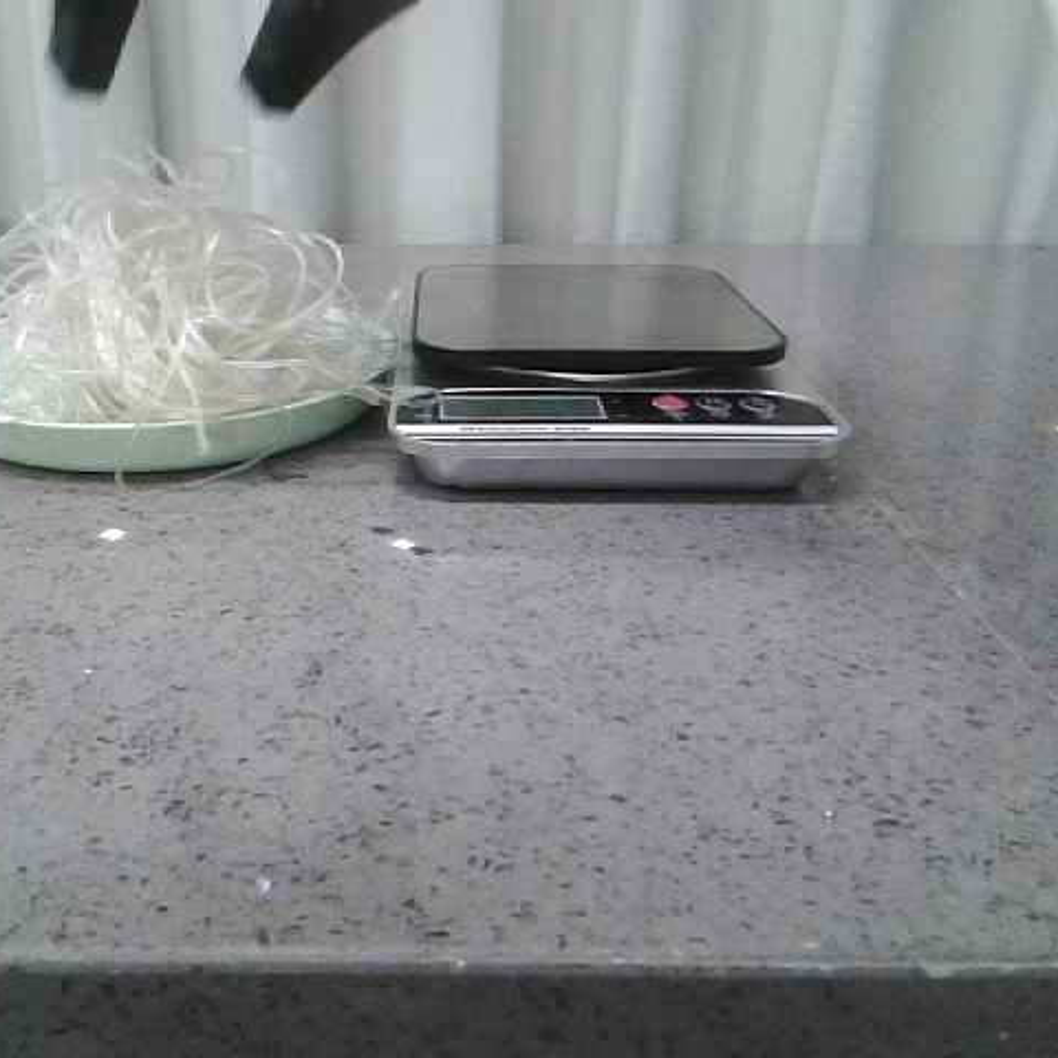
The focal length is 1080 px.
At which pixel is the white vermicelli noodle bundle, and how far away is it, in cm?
(104, 300), 34.6 cm
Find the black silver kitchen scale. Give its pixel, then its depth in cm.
(585, 375), 37.9 cm
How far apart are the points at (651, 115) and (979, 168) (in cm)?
26.5
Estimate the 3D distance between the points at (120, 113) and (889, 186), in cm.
56.1
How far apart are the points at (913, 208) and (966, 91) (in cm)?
8.6
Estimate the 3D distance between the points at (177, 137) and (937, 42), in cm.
55.9
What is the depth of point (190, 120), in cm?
79.5
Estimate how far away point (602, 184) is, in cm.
80.3
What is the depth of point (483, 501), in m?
0.35
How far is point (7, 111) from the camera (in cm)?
80.0
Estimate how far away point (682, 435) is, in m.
0.34
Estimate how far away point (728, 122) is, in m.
0.78
